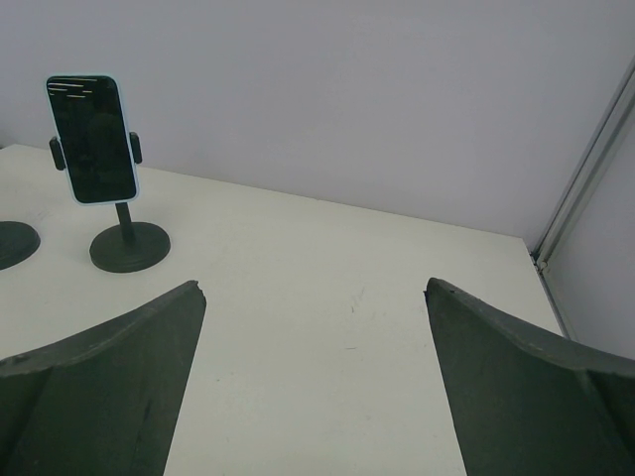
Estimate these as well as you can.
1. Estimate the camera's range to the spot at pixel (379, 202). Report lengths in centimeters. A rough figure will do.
76 cm
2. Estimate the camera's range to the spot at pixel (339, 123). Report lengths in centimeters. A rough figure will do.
69 cm
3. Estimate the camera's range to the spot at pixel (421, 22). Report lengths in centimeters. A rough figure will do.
57 cm
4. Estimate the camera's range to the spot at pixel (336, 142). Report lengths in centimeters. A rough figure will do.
71 cm
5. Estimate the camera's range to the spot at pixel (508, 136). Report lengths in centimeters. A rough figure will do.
64 cm
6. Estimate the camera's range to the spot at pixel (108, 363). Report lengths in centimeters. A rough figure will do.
8 cm
